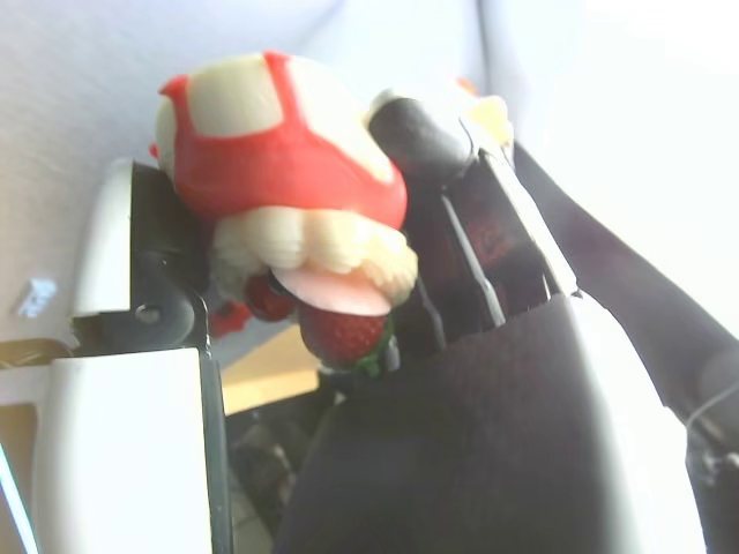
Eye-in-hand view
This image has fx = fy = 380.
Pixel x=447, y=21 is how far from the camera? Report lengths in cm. Around 34.7 cm.
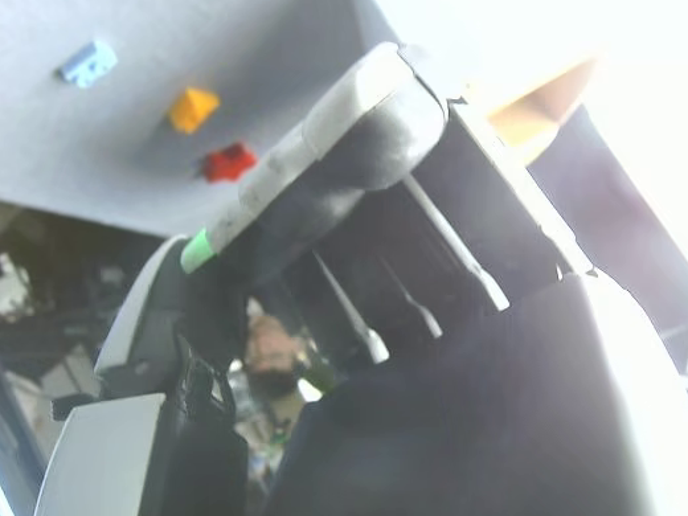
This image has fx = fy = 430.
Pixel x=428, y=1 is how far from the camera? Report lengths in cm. Around 29.8 cm.
